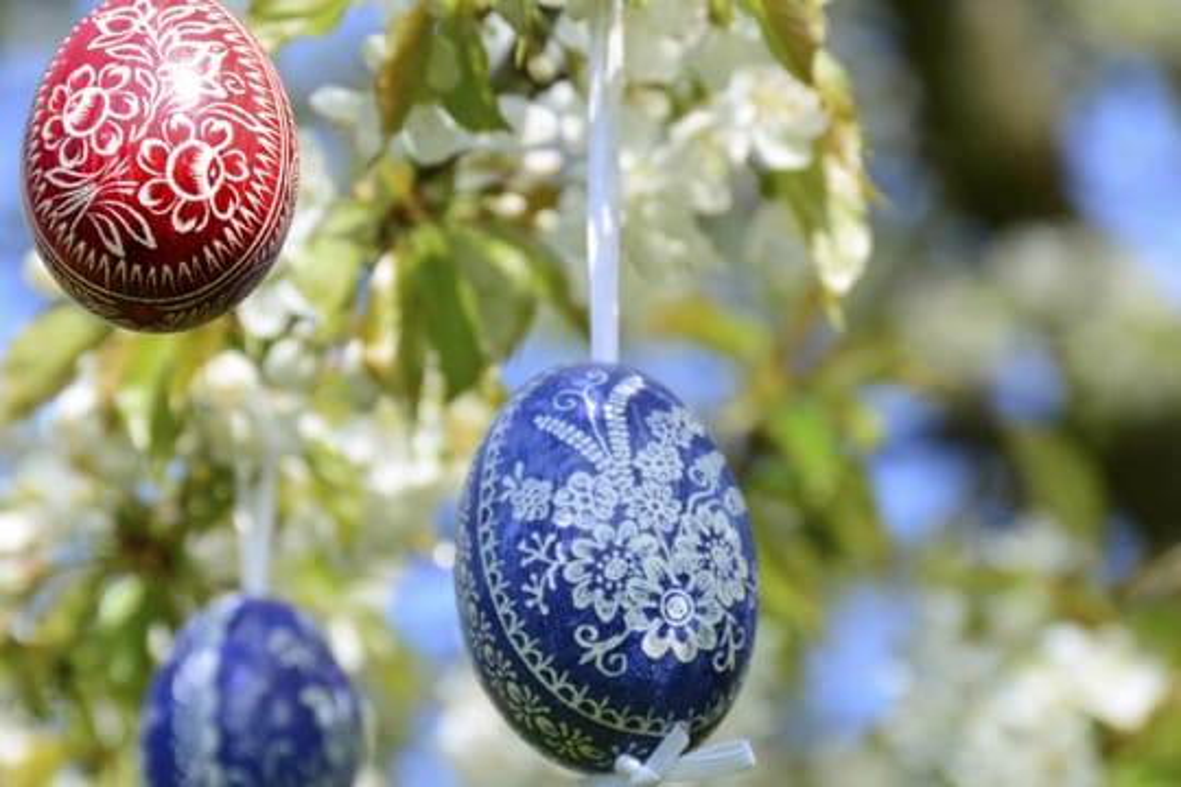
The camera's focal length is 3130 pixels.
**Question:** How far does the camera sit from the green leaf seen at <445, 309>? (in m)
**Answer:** 0.550 m

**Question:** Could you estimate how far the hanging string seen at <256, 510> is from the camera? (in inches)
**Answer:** 22.7 in

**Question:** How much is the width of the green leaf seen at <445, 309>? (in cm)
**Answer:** 1.2 cm

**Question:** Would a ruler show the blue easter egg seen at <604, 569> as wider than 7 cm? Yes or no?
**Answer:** no

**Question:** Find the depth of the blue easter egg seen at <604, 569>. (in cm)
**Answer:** 46.1 cm

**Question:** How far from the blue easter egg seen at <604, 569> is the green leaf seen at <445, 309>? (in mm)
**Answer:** 102 mm

